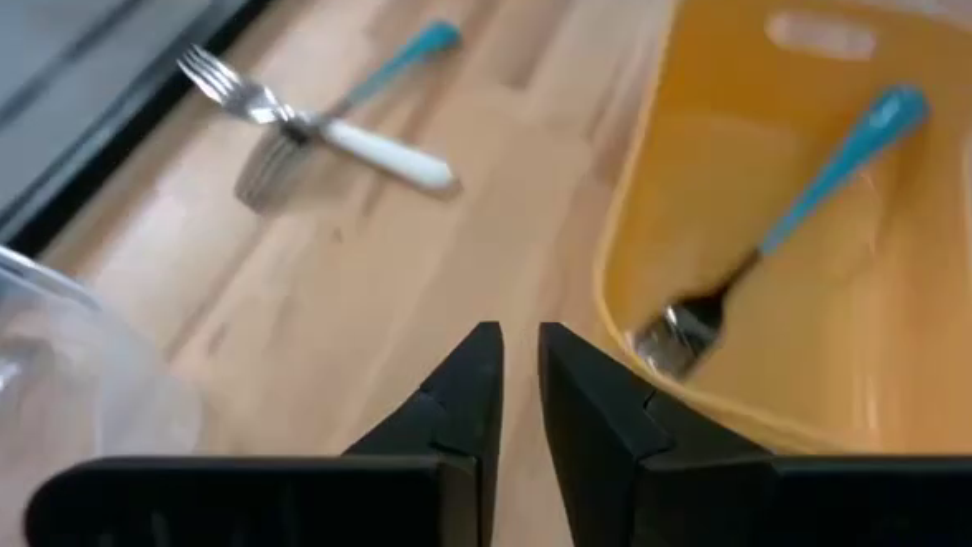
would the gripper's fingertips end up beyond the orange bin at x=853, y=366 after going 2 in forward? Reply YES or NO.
NO
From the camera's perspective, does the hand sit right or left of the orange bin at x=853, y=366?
Left
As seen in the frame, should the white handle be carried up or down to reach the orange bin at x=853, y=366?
Down
